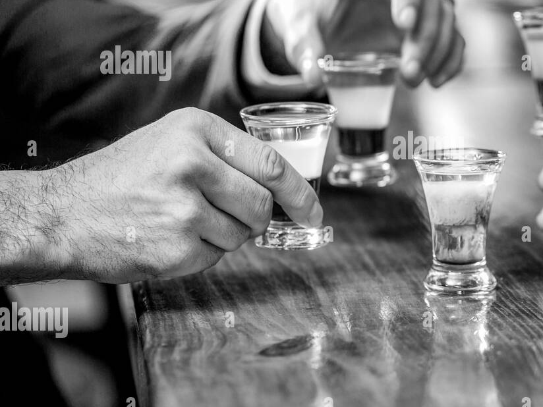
Measured end to end, the shot glass seen at <460, 216> is approximately 70 mm.
